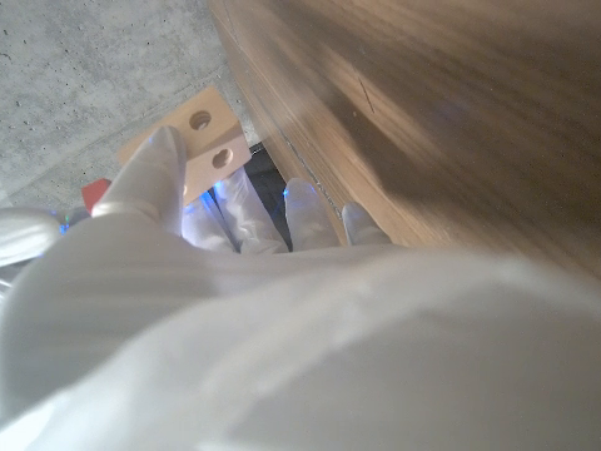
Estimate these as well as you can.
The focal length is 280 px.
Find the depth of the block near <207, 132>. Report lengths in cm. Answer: About 13.3 cm
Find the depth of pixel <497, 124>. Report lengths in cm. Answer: About 11.1 cm
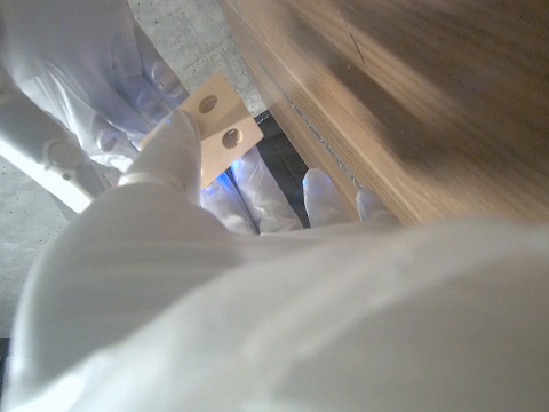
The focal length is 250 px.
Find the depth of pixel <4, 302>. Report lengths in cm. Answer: About 105.7 cm
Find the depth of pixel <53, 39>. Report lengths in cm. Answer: About 13.9 cm
